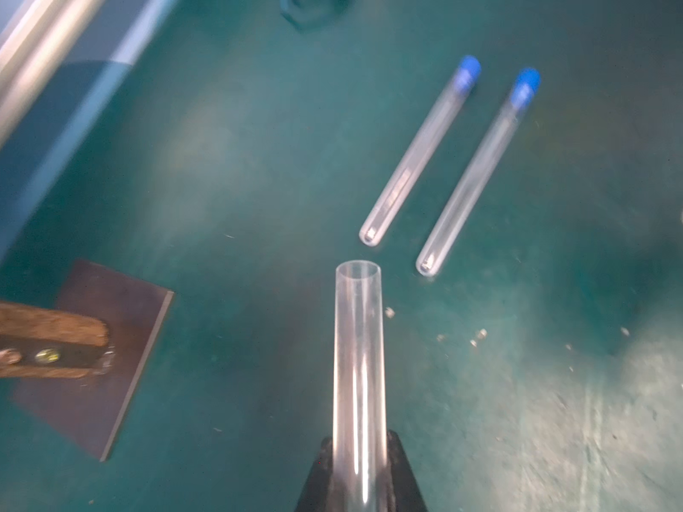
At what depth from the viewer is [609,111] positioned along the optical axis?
0.20m

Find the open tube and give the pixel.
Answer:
[358,345]

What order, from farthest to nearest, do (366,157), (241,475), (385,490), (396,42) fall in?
(396,42) → (366,157) → (241,475) → (385,490)

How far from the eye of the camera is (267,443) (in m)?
0.20

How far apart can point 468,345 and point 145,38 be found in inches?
19.75

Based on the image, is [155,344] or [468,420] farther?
[155,344]

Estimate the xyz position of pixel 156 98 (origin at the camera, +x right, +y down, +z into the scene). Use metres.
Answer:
(-0.211, -0.167, 0.355)

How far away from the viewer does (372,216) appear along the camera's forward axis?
0.23 metres

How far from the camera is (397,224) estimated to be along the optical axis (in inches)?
8.61

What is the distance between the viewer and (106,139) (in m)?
0.36

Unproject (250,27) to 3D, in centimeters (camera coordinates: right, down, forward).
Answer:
(-9.9, -23.5, 34.3)

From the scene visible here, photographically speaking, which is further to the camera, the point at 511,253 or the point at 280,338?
the point at 280,338

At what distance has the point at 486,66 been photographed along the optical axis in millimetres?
238

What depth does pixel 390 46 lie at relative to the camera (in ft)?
0.90

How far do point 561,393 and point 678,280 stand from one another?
0.09 metres

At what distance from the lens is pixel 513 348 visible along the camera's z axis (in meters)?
0.17

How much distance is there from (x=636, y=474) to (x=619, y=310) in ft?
0.27

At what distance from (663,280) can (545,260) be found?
62 mm
